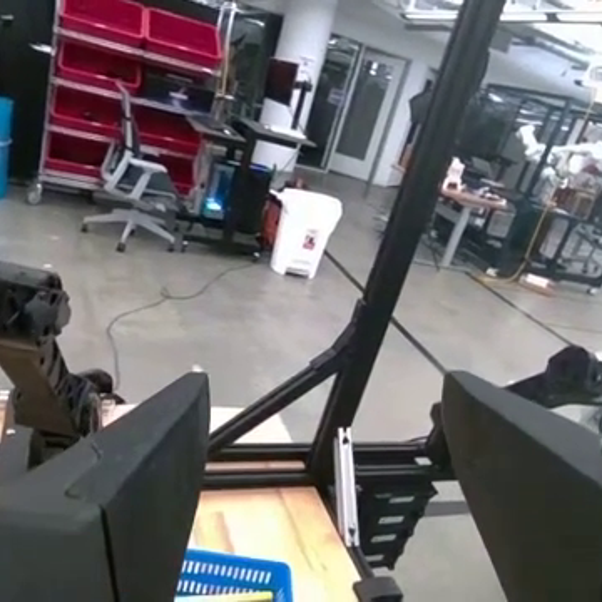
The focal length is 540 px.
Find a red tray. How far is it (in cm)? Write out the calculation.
Location: (179, 39)
Edges: (146, 28), (220, 49)
Size in pixels = sqrt((220 - 146)^2 + (49 - 28)^2) = 77 px
Actual size ≈ 52.9 cm
Distance = focal length * actual size / size in pixels = 540 * 52.9 / 77 = 371.0 cm
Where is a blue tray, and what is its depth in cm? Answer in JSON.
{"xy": [216, 574], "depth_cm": 56.6}
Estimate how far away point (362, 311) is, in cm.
68.1
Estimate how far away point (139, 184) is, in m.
3.59
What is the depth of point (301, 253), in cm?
401.0
